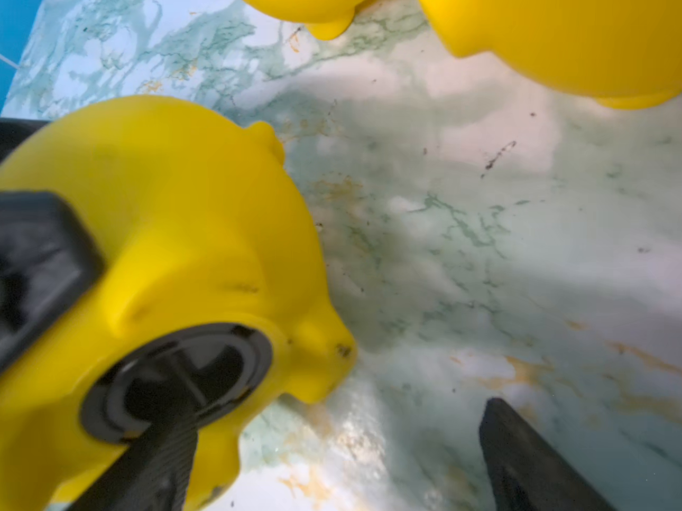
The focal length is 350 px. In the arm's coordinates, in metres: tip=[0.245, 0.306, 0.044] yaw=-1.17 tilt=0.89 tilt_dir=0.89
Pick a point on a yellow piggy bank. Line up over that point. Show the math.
Yellow piggy bank: at (624, 2)
Going straight down, the gripper lands at: (378, 400)
Offset right in the picture ≈ 0.071 m
Offset up in the picture ≈ 0.070 m
Picture right, in the arm's axes = (cos(yaw), sin(yaw)) = (cos(-1.17), sin(-1.17)) = (0.390, -0.921)
Picture up, in the arm's axes = (-sin(yaw), cos(yaw)) = (0.921, 0.390)
Move = offset right × picture right + offset up × picture up = 0.071 × (0.390, -0.921) + 0.070 × (0.921, 0.390) = (0.092, -0.038) m
New position = tip + move = (0.245, 0.306) + (0.092, -0.038) = (0.337, 0.268) m
Length of the move = √(0.092² + (-0.038)²) = 0.100 m
Already lined up (within 0.02 m)? 0.100 ≥ 0.02, so no
